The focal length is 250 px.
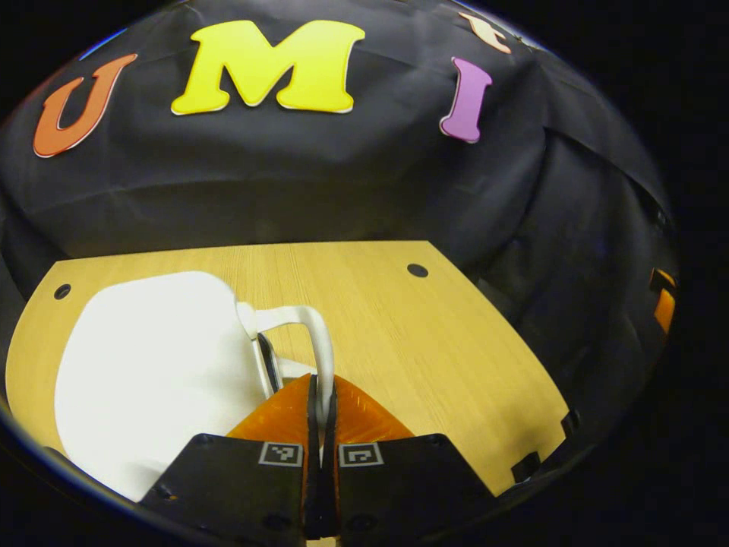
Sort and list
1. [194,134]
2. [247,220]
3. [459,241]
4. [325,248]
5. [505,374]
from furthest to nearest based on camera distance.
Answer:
[459,241], [325,248], [247,220], [505,374], [194,134]

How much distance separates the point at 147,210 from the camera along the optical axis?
0.32m

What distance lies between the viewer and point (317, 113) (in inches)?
13.18

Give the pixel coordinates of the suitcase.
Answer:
[146,372]

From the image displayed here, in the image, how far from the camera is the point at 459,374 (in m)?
0.34

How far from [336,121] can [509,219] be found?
0.58m

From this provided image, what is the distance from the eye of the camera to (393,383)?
30.5 cm

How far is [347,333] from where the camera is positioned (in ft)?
1.18

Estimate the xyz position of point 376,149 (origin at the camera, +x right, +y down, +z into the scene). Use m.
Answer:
(0.033, -0.281, 0.424)

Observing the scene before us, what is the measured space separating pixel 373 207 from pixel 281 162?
23.7 cm

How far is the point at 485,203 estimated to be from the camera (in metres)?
0.60

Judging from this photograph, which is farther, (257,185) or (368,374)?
(257,185)

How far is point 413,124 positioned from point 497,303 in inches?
27.51

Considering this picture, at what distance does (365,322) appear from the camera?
0.39m

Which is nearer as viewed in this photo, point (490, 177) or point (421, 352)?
point (421, 352)

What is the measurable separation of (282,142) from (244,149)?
0.07 meters

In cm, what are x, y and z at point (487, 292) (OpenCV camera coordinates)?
(42.8, 7.0, 75.3)

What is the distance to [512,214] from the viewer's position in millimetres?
623
